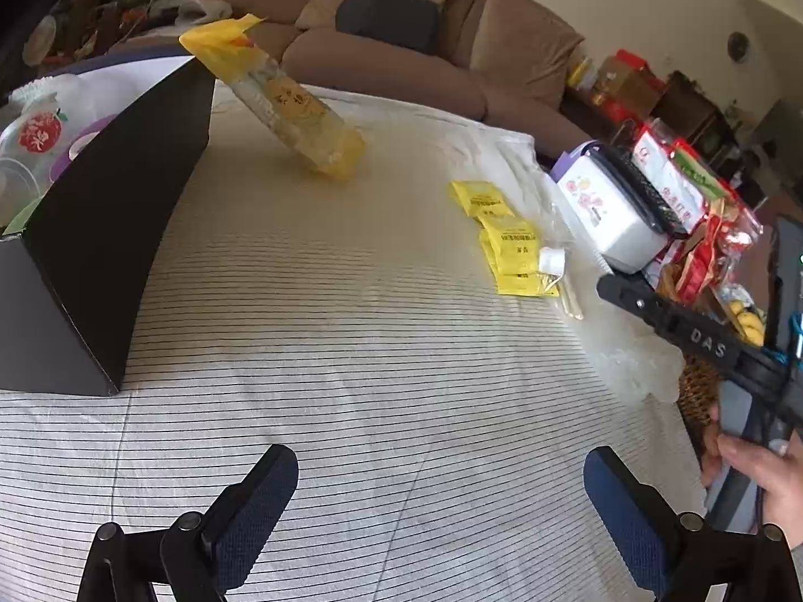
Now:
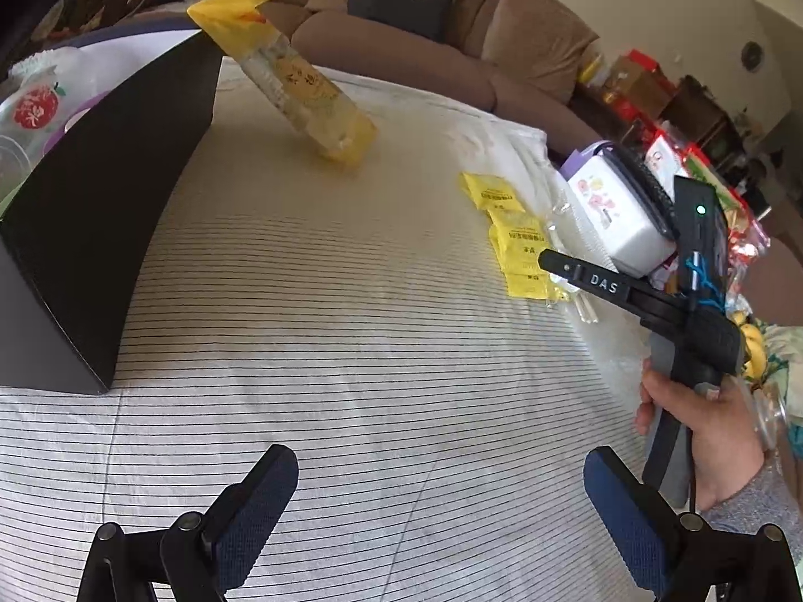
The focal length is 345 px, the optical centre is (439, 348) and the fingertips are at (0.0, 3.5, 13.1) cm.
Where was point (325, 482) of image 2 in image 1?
[320, 472]
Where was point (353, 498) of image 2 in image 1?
[347, 488]
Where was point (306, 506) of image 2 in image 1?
[303, 496]
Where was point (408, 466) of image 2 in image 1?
[401, 457]
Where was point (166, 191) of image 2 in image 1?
[166, 210]
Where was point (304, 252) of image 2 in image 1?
[298, 261]
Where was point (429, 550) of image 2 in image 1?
[423, 539]
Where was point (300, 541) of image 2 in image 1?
[297, 529]
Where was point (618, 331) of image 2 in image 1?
[609, 326]
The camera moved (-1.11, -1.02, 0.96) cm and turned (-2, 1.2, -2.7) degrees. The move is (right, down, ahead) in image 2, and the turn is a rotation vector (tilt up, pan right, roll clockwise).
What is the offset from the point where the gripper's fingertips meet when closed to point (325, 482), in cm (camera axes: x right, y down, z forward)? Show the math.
Same point in image 1: (320, 472)
Lens distortion: large, but it mostly cancels out here
Without the rotation = (320, 472) rotated by (2, -1.2, 2.7) degrees = (308, 454)
Shift in y = 454 − 482 = -28 px
Pixels from centre = 454 − 348 = 106 px
Depth = (focal length × move down − pixels from centre × move ahead) / shift = (345 × (-1.02) − 106 × 0.96) / (-28) = (-351.9 − 101.76) / (-28) = -453.66 / (-28) = 16.2 cm
Right of the camera ≈ -5.9 cm
Down from the camera ≈ 6.9 cm
Offset = (right, down, depth) − fingertips = (-5.9, 6.9, 16.2) − (0.0, 3.5, 13.1) = (-5.9, 3.4, 3.1) cm
Is that point where the fingertips would close? no
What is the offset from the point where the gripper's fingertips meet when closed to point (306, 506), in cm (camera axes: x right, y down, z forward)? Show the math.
Same point in image 1: (303, 496)
Lens distortion: too large to triangulate
Depth by eye ≈ 14.2 cm
Right of the camera ≈ -6.3 cm
Down from the camera ≈ 7.5 cm
Offset = (right, down, depth) − fingertips = (-6.3, 7.5, 14.2) − (0.0, 3.5, 13.1) = (-6.3, 4.0, 1.1) cm
Is that point where the fingertips would close? no
